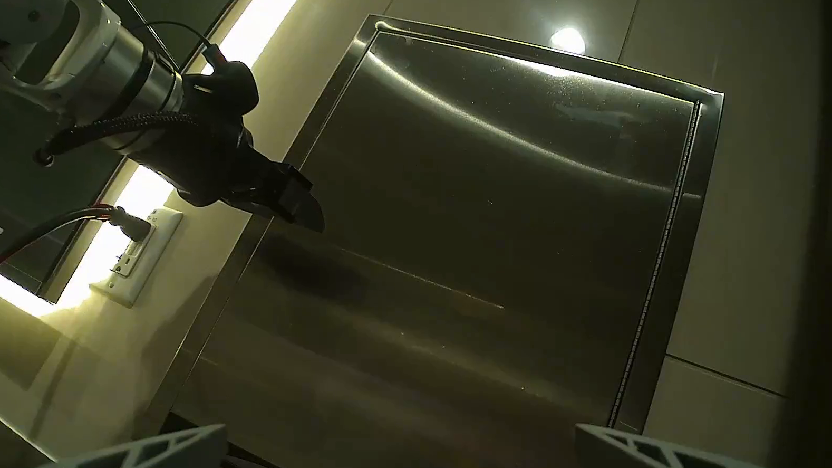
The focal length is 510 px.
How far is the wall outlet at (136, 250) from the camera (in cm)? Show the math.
Real size ≈ 11.9 cm
Endpoints: (110, 297), (162, 207)
Size in the image = √((162 − 110)² + (297 − 207)²) = 104 px
Distance = focal length × real size / size in the image = 510 × 11.9 / 104 = 58.4 cm
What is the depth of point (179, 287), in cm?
54.9
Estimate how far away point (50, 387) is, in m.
0.53
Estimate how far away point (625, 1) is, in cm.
59.1
